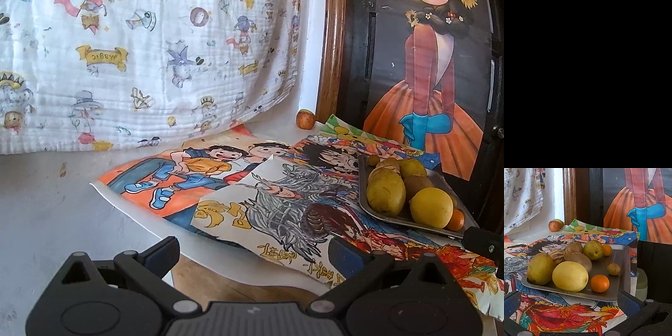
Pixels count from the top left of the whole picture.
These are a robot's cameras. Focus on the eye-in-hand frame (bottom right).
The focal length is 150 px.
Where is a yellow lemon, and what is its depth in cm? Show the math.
Position in the image: (569, 276)
Edge pixels: (552, 271), (588, 280)
Span in pixels = √((588 − 552)² + (280 − 271)²) = 37 px
Real span ≈ 6.1 cm
Distance from the camera = focal length × real span / span in pixels = 150 × 6.1 / 37 = 24.7 cm
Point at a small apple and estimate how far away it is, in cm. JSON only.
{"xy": [554, 226], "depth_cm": 75.4}
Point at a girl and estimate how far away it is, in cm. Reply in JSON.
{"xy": [647, 198], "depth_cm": 78.7}
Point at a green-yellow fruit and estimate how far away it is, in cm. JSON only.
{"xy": [540, 268], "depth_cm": 26.7}
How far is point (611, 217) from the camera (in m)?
0.940
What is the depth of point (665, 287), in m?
0.902
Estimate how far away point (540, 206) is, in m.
0.708
